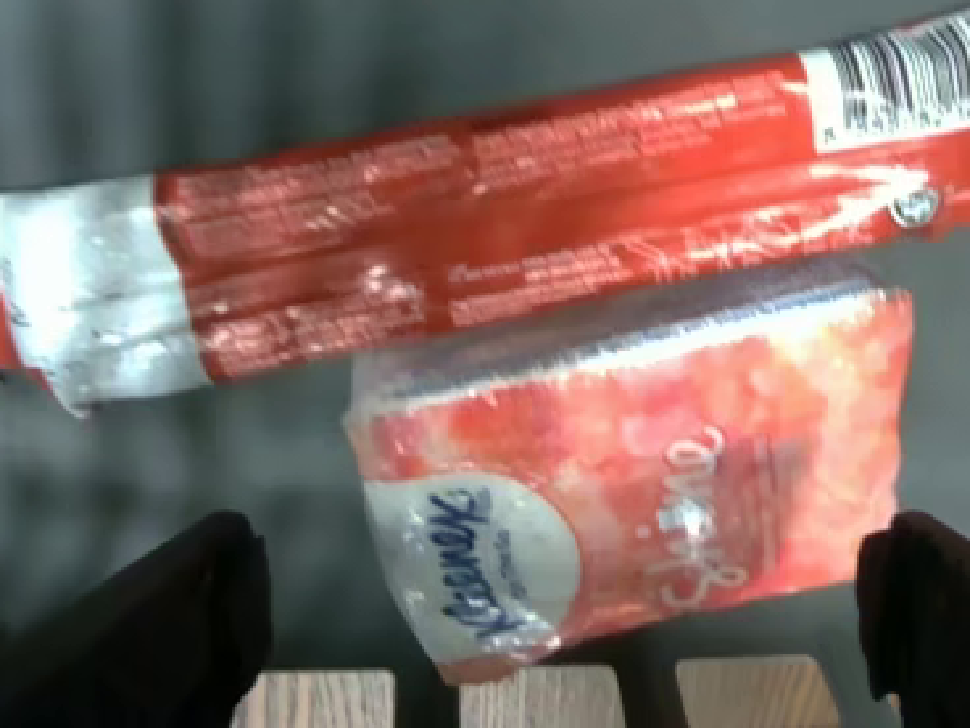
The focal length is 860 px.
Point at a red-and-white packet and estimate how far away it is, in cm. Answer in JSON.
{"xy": [172, 280], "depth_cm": 10.6}
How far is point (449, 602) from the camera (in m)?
0.12
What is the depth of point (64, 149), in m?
0.11
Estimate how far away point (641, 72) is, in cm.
11.6
